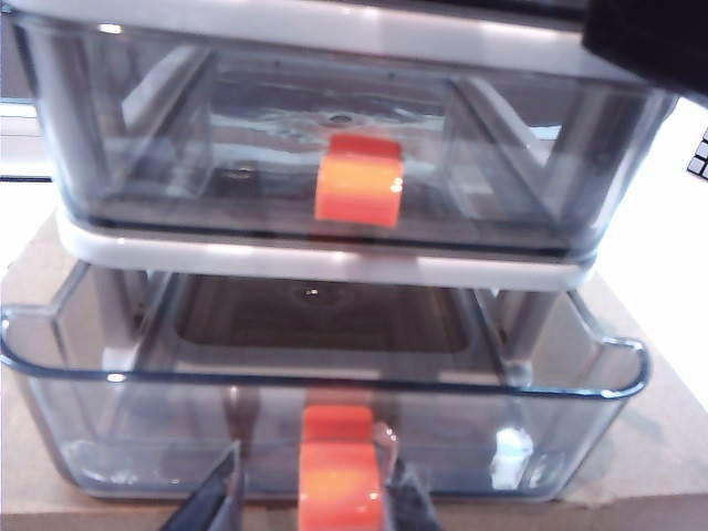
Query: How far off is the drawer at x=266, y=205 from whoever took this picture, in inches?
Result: 4.1 in
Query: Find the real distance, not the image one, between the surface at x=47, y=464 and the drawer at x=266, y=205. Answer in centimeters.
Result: 8.7 cm
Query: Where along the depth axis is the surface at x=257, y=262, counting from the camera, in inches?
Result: 4.2 in
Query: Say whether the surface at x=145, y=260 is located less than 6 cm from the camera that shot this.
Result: no
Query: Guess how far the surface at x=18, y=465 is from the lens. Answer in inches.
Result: 4.8 in
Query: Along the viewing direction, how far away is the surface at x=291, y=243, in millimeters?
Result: 107 mm
